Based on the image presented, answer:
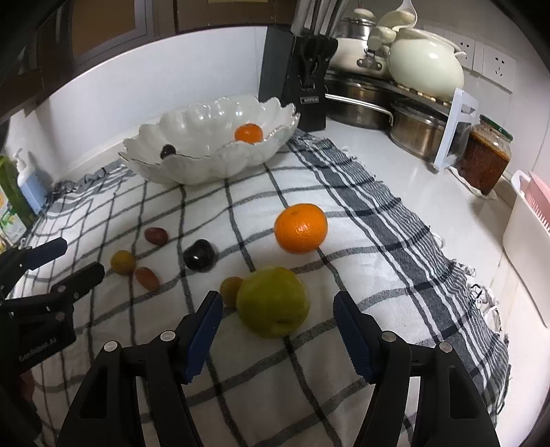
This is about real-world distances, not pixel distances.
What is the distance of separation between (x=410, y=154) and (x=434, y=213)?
0.184 m

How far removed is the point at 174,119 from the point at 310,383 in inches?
18.20

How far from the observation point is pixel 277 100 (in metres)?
0.329

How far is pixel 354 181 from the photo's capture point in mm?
265

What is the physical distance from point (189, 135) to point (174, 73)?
0.170 m

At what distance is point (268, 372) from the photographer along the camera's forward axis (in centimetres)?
12.2

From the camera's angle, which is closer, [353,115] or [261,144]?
[261,144]

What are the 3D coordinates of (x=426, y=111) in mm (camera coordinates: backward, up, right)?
(-266, 230, 270)

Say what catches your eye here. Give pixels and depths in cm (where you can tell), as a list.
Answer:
- white scalloped bowl (206, 164): 20.8 cm
- cream pot (426, 65)
- sauce jar (485, 158)
- dark plum (199, 256): 16.6 cm
- green apple (273, 306): 11.7 cm

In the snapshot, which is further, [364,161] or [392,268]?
[364,161]

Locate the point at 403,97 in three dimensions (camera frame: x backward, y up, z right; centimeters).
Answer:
(-29.5, 27.4, 24.6)

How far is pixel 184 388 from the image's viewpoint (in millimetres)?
111

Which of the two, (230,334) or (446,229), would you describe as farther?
(446,229)

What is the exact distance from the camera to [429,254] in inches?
7.07

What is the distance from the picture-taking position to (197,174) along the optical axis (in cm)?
22.0

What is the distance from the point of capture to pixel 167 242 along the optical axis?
0.660ft

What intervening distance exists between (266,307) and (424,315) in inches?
5.35

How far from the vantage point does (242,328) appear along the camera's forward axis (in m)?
0.145
